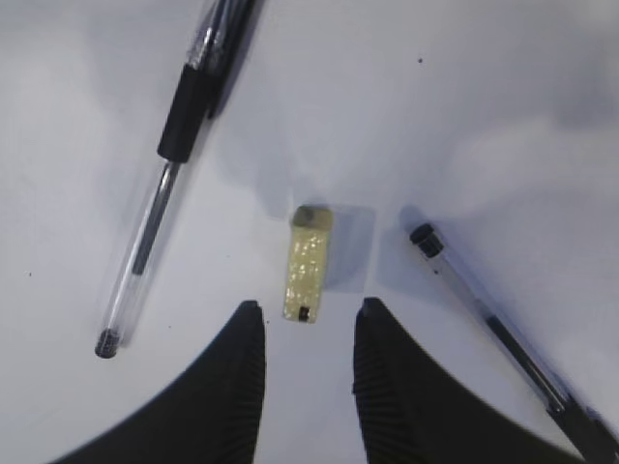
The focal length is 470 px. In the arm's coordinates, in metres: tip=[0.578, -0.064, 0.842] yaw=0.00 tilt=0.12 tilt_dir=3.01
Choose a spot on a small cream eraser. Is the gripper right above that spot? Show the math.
Small cream eraser: at (308, 262)
Going straight down, the gripper lands at: (315, 263)
Offset right in the picture ≈ -0.002 m
Offset up in the picture ≈ 0.000 m
Picture right, in the arm's axes = (cos(yaw), sin(yaw)) = (cos(0.00), sin(0.00)) = (1.000, 0.000)
Picture up, in the arm's axes = (-sin(yaw), cos(yaw)) = (0.000, 1.000)
Move = offset right · picture right + offset up · picture up = -0.002 · (1.000, 0.000) + 0.000 · (0.000, 1.000) = (-0.002, 0.000) m
Goal = tip + move = (0.578, -0.064) + (-0.002, 0.000) = (0.576, -0.064) m
Length of the move = √((-0.002)² + 0.000²) = 0.002 m
Lined up (within 0.02 m)? 0.002 < 0.02, so yes
